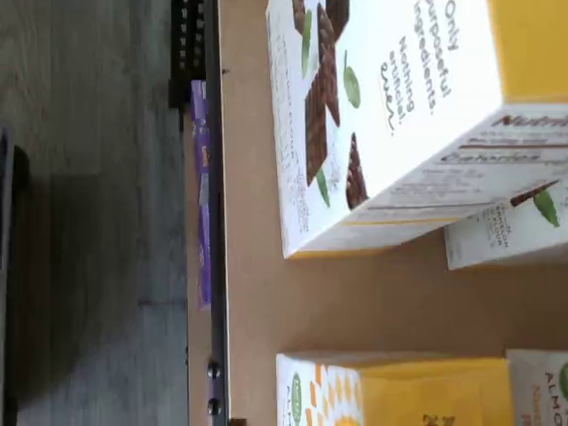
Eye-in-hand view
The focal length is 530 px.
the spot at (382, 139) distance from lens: 5.6 inches
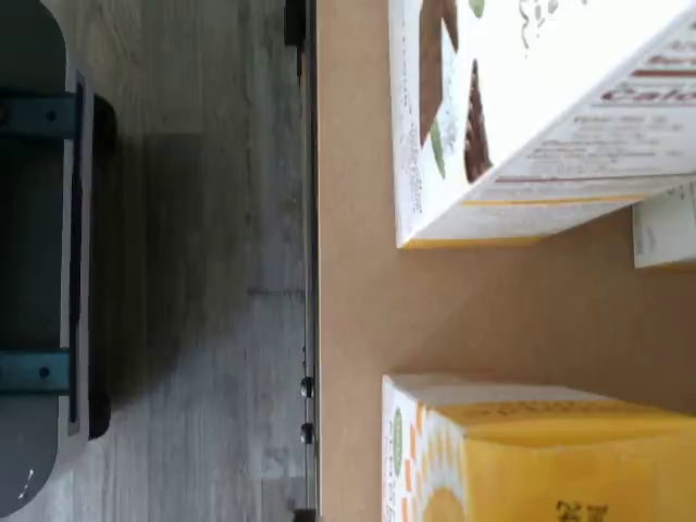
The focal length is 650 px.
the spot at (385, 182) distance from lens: 9.9 inches
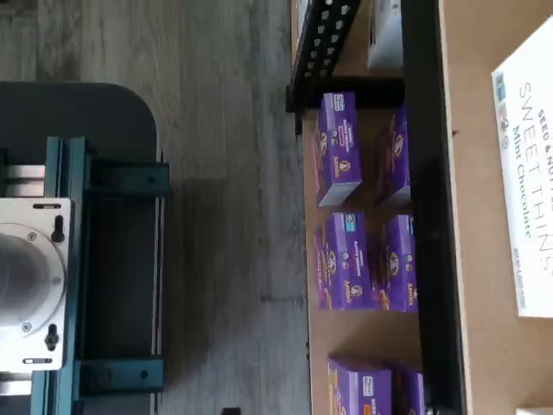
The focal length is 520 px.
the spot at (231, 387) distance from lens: 37.1 inches
